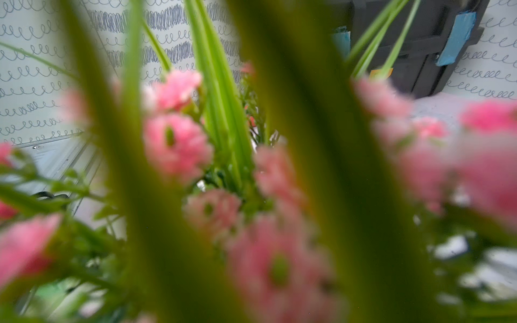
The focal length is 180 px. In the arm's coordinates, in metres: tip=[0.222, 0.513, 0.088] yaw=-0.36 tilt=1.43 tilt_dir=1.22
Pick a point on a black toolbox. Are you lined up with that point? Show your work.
Black toolbox: at (419, 77)
Where the gripper would land if lowered straight down: (261, 314)
Gap right in the picture ≈ 0.300 m
Gap up in the picture ≈ 0.311 m
Picture right, in the arm's axes = (cos(yaw), sin(yaw)) = (cos(-0.36), sin(-0.36)) = (0.936, -0.352)
Picture up, in the arm's axes = (-sin(yaw), cos(yaw)) = (0.352, 0.936)
Move = gap right × picture right + gap up × picture up = 0.300 × (0.936, -0.352) + 0.311 × (0.352, 0.936) = (0.390, 0.185) m
Target = tip + move = (0.222, 0.513) + (0.390, 0.185) = (0.612, 0.698) m
Length of the move = √(0.390² + 0.185²) = 0.432 m
Lined up (within 0.02 m)? 0.432 ≥ 0.02, so no
